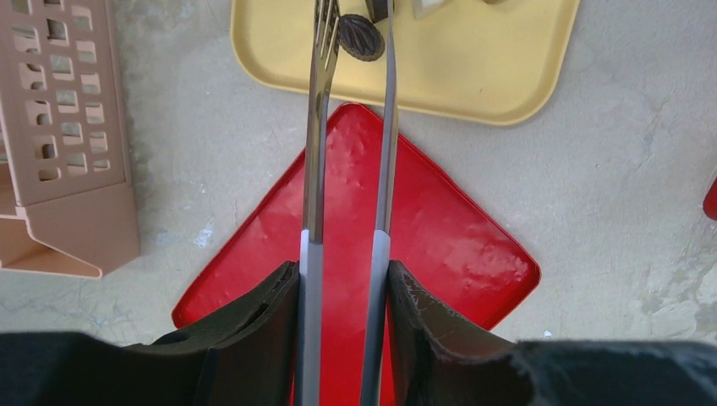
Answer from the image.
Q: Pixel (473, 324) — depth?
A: It's about 8.3 cm away.
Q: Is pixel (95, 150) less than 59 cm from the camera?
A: yes
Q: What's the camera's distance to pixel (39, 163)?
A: I'd say 21.8 cm.
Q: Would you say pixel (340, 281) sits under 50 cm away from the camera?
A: yes
